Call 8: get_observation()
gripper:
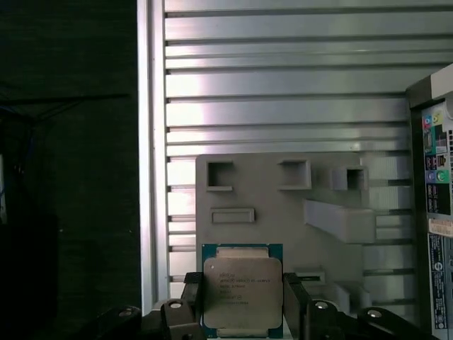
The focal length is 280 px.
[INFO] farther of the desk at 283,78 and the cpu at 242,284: the desk
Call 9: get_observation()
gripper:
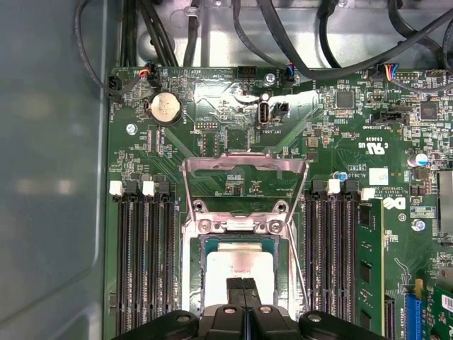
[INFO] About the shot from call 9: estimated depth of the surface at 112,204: 19 cm
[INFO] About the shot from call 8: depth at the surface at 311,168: 37 cm
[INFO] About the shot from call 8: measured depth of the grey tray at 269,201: 37 cm
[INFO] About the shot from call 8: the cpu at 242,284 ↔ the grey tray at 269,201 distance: 23 cm
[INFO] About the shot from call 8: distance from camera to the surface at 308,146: 38 cm
